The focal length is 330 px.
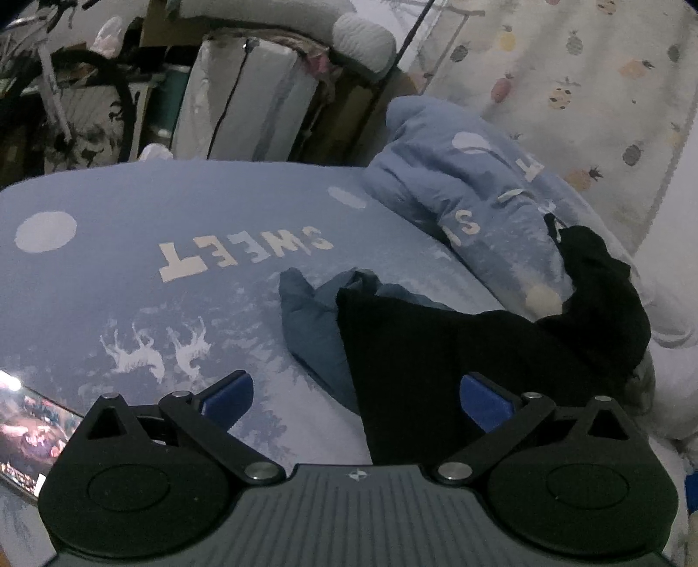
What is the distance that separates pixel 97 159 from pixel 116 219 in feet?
3.143

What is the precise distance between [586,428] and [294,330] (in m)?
0.266

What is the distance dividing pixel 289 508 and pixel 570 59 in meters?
1.434

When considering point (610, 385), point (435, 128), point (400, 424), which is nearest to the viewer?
point (400, 424)

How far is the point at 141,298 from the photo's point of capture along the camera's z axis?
263 mm

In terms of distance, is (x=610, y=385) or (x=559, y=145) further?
(x=559, y=145)

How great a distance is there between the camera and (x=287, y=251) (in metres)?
0.435

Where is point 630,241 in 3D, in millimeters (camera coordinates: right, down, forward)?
(990, -195, 859)

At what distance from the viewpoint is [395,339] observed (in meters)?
0.310

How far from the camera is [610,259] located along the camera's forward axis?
52.9cm

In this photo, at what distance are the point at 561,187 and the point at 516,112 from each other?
0.485 metres

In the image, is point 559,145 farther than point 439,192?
Yes

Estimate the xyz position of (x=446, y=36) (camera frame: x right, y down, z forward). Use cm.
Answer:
(37.8, -109.4, 101.6)

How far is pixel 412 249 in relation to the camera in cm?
62.7

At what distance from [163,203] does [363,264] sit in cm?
31.9

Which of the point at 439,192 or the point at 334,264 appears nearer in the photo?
the point at 334,264

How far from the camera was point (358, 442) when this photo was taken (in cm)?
25.4

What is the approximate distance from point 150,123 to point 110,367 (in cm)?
129.5

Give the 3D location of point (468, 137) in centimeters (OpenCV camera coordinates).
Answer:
(26.8, -38.1, 69.2)

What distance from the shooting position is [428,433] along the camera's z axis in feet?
0.843

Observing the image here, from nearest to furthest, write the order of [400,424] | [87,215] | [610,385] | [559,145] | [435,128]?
[400,424] → [87,215] → [610,385] → [435,128] → [559,145]

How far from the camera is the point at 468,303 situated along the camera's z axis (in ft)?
1.806

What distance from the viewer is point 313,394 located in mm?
274
